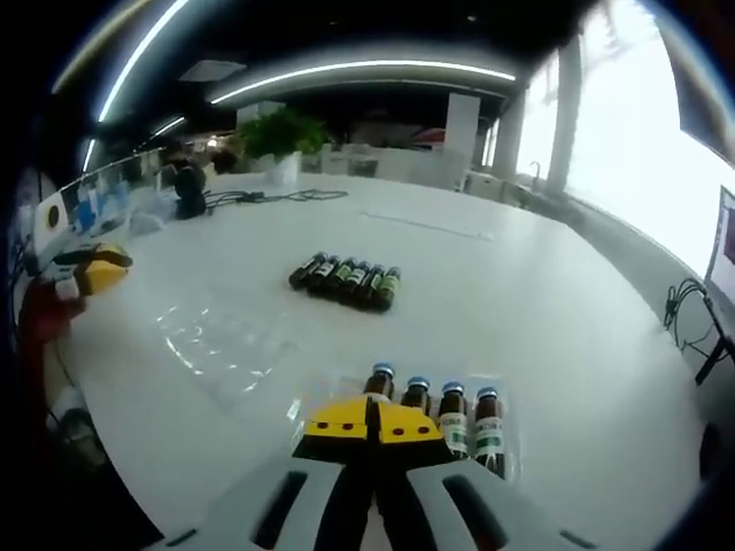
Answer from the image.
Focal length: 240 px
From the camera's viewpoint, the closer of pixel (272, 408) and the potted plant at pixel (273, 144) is pixel (272, 408).
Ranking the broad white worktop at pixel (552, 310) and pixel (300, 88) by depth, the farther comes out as pixel (300, 88).
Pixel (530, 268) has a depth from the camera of 379 mm.
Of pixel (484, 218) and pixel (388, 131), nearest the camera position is pixel (484, 218).
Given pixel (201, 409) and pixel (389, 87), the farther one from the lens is pixel (389, 87).
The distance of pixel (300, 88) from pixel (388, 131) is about 2259 mm.
